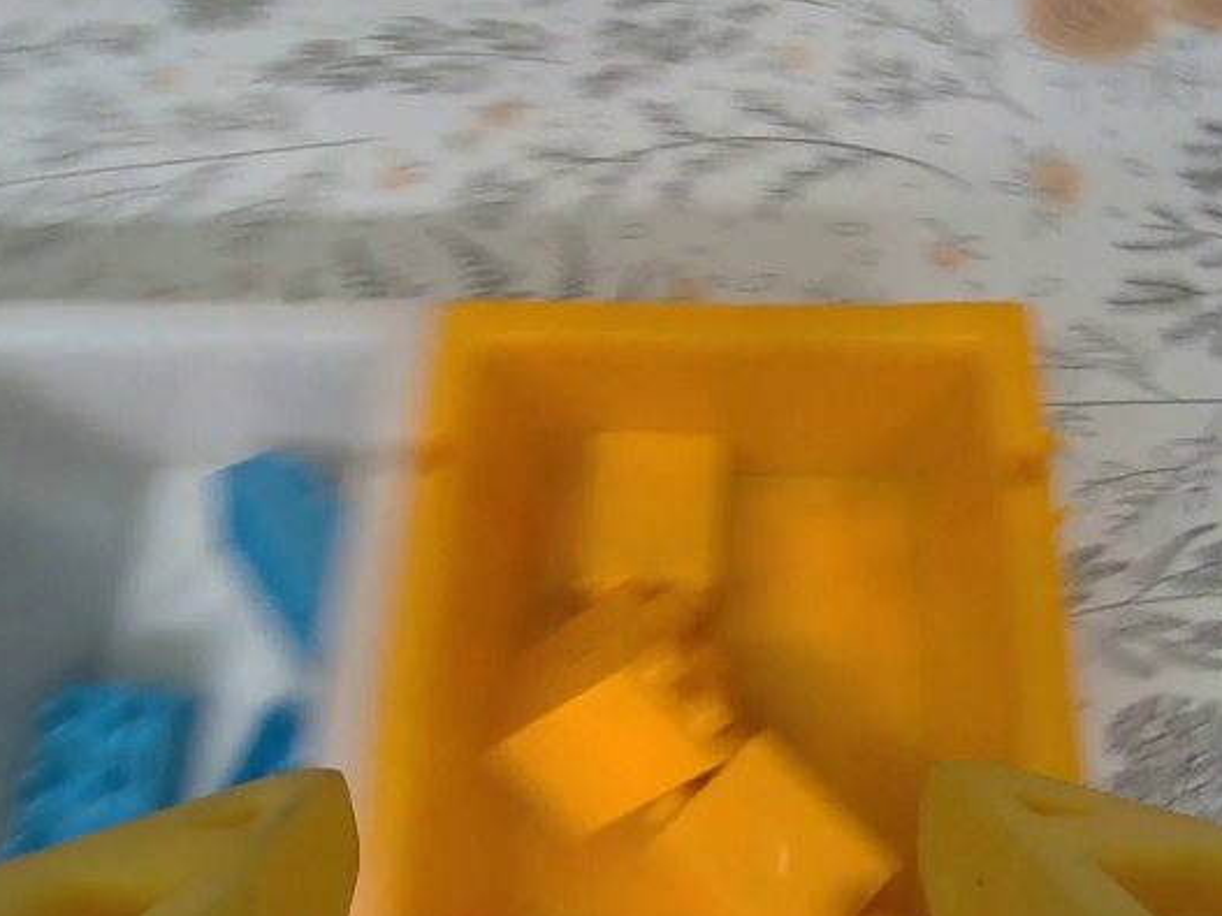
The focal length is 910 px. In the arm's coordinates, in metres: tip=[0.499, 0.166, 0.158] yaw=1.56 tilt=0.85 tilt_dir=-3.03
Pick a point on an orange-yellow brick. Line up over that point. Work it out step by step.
Orange-yellow brick: at (606, 740)
Spot straight below the gripper: (697, 826)
Offset right in the image: about -0.018 m
Offset up in the image: about 0.017 m
Image right, in the arm's axes = (cos(yaw), sin(yaw)) = (cos(1.56), sin(1.56)) = (0.011, 1.000)
Image up, in the arm's axes = (-sin(yaw), cos(yaw)) = (-1.000, 0.011)
Move = offset right * image right + offset up * image up = -0.018 * (0.011, 1.000) + 0.017 * (-1.000, 0.011) = (-0.017, -0.018) m
New position = tip + move = (0.499, 0.166) + (-0.017, -0.018) = (0.482, 0.148) m
Length of the move = sqrt((-0.017)^2 + (-0.018)^2) = 0.025 m
Already lined up (within 0.02 m)? 0.025 >= 0.02, so no
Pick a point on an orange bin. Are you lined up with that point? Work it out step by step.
Orange bin: at (893, 643)
Spot straight below the gripper: (697, 826)
Offset right in the image: about 0.049 m
Offset up in the image: about 0.043 m
Image right, in the arm's axes = (cos(yaw), sin(yaw)) = (cos(1.56), sin(1.56)) = (0.011, 1.000)
Image up, in the arm's axes = (-sin(yaw), cos(yaw)) = (-1.000, 0.011)
Move = offset right * image right + offset up * image up = 0.049 * (0.011, 1.000) + 0.043 * (-1.000, 0.011) = (-0.042, 0.049) m
New position = tip + move = (0.499, 0.166) + (-0.042, 0.049) = (0.457, 0.215) m
Length of the move = sqrt((-0.042)^2 + 0.049^2) = 0.065 m
Lined up (within 0.02 m)? 0.065 >= 0.02, so no
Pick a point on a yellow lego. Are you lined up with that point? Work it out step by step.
Yellow lego: at (652, 509)
Spot straight below the gripper: (697, 826)
Offset right in the image: about -0.008 m
Offset up in the image: about 0.070 m
Image right, in the arm's axes = (cos(yaw), sin(yaw)) = (cos(1.56), sin(1.56)) = (0.011, 1.000)
Image up, in the arm's axes = (-sin(yaw), cos(yaw)) = (-1.000, 0.011)
Move = offset right * image right + offset up * image up = -0.008 * (0.011, 1.000) + 0.070 * (-1.000, 0.011) = (-0.070, -0.007) m
New position = tip + move = (0.499, 0.166) + (-0.070, -0.007) = (0.429, 0.159) m
Length of the move = sqrt((-0.070)^2 + (-0.007)^2) = 0.070 m
Lined up (within 0.02 m)? 0.070 >= 0.02, so no
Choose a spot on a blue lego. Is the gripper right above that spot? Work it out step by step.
Blue lego: at (105, 766)
Spot straight below the gripper: (697, 826)
Offset right in the image: about -0.146 m
Offset up in the image: about 0.015 m
Image right, in the arm's axes = (cos(yaw), sin(yaw)) = (cos(1.56), sin(1.56)) = (0.011, 1.000)
Image up, in the arm's axes = (-sin(yaw), cos(yaw)) = (-1.000, 0.011)
Move = offset right * image right + offset up * image up = -0.146 * (0.011, 1.000) + 0.015 * (-1.000, 0.011) = (-0.017, -0.146) m
New position = tip + move = (0.499, 0.166) + (-0.017, -0.146) = (0.482, 0.020) m
Length of the move = sqrt((-0.017)^2 + (-0.146)^2) = 0.147 m
Lined up (within 0.02 m)? 0.147 >= 0.02, so no
